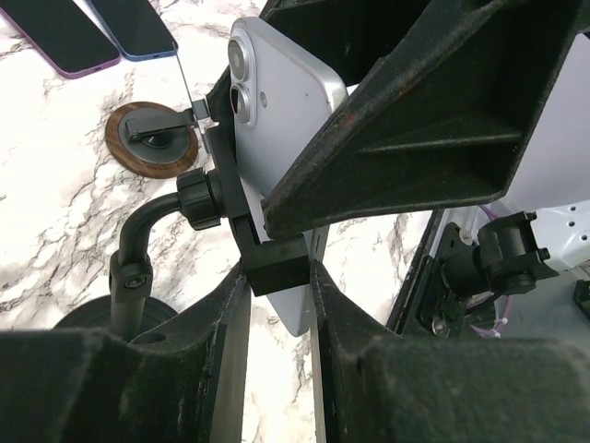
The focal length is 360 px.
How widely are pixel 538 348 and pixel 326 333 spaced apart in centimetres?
4.9

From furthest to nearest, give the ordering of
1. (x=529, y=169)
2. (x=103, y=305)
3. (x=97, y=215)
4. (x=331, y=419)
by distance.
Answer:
(x=529, y=169) > (x=97, y=215) > (x=103, y=305) > (x=331, y=419)

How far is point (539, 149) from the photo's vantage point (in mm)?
640

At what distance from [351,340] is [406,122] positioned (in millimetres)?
63

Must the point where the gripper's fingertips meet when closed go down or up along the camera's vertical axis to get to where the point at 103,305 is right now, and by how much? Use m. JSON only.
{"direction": "down", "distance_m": 0.047}

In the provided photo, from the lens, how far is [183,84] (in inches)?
17.18

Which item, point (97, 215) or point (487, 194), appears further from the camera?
point (97, 215)

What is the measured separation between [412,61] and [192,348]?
0.081 m

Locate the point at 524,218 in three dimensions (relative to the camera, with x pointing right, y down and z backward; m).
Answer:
(0.265, -0.009, -0.418)

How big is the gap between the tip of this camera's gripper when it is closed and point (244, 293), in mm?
36

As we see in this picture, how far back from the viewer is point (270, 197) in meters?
0.108

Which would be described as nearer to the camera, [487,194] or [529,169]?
[487,194]

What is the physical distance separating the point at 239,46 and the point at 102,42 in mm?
361

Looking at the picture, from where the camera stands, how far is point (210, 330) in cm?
8.0

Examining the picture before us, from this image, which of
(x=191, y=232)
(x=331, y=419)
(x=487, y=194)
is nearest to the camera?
(x=331, y=419)

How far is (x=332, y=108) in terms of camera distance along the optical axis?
0.333 feet

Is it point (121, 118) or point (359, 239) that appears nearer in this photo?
point (121, 118)

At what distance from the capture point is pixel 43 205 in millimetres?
311

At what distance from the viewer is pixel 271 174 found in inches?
5.60

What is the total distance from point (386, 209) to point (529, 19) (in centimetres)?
6.1

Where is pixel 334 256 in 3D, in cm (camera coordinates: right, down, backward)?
(4.5, 3.7, -44.7)

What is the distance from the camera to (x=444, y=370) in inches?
1.26

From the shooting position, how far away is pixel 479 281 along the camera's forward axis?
18.46 inches

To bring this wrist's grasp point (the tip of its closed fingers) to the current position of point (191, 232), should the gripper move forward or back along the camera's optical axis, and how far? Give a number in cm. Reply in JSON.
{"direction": "forward", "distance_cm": 21.9}

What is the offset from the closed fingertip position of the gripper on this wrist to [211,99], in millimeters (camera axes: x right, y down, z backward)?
(-31, -74, -8)

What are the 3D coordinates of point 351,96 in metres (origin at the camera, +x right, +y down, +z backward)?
(0.015, -0.035, -0.097)

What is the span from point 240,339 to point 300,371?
289 mm
